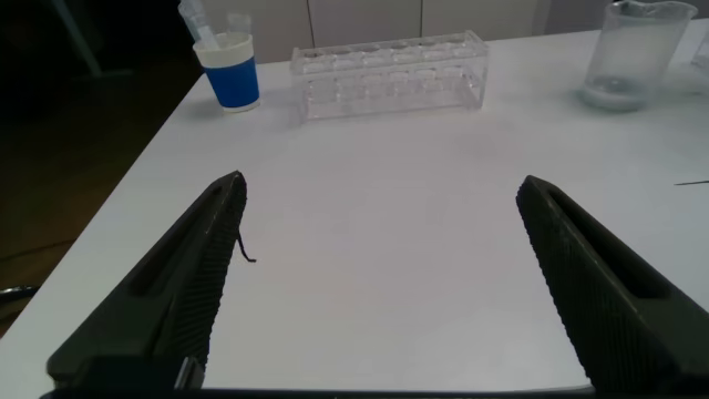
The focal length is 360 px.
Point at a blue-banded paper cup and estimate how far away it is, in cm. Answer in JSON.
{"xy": [227, 62], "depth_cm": 45.9}
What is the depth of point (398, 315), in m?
0.25
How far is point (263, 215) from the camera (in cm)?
33.8
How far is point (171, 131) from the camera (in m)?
0.48
